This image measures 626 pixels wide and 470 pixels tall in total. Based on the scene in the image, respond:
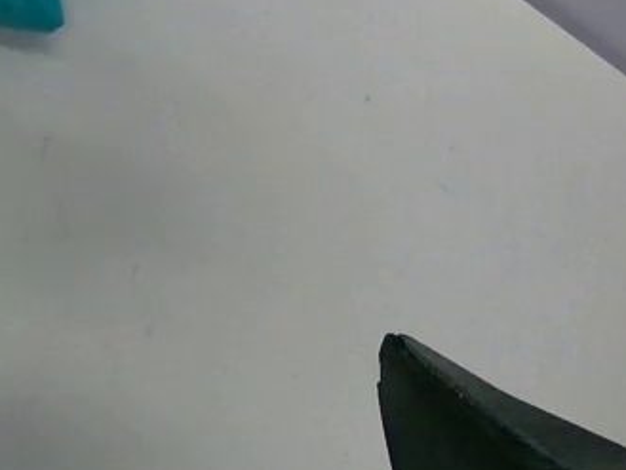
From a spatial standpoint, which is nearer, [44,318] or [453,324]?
[44,318]

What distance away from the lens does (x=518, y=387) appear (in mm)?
586

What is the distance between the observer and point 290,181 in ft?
1.57

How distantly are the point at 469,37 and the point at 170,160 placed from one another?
10.63 inches

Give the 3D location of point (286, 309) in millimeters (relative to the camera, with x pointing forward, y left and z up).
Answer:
(471, 18, -47)

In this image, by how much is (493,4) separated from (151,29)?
0.29 metres

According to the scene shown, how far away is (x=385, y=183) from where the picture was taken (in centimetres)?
52.6

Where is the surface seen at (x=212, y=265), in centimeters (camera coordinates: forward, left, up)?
(44.3, 6.1, -1.8)

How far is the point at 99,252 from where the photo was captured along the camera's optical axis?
40.2cm

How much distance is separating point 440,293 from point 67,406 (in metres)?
0.28

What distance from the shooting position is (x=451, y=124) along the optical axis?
1.860ft

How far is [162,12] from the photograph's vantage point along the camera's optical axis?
0.44 meters

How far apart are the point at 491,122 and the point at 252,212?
22.5 cm

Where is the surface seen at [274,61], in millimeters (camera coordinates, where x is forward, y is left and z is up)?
(481, 25, 110)

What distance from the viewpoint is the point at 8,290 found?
37.1cm

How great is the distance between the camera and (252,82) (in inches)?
18.48

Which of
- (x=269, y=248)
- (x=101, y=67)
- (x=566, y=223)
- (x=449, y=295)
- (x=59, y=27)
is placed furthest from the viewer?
(x=566, y=223)

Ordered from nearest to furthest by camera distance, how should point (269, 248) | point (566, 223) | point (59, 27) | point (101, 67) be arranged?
point (59, 27) < point (101, 67) < point (269, 248) < point (566, 223)

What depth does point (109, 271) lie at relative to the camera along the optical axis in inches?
15.94

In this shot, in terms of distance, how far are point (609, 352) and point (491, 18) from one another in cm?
28.8

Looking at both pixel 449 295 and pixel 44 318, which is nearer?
pixel 44 318

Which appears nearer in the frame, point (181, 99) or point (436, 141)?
point (181, 99)

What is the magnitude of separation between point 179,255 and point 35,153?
0.333ft
